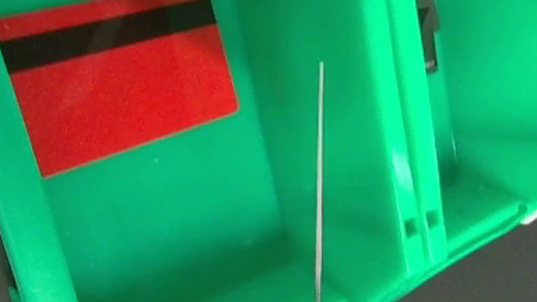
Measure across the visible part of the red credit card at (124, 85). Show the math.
Actual size ~ 5.4 cm
Endpoints: (98, 0), (143, 144)
Apparent size = sqrt((143 - 98)**2 + (144 - 0)**2) = 151 px
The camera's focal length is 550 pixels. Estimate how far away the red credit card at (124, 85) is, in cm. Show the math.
Depth = focal length * actual size / apparent size = 550 * 5.4 / 151 = 19.7 cm
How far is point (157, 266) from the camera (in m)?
0.218
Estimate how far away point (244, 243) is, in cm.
24.0
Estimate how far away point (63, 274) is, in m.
0.124
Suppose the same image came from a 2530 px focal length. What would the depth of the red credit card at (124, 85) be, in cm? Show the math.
Depth = focal length * actual size / apparent size = 2530 * 5.4 / 151 = 90.5 cm
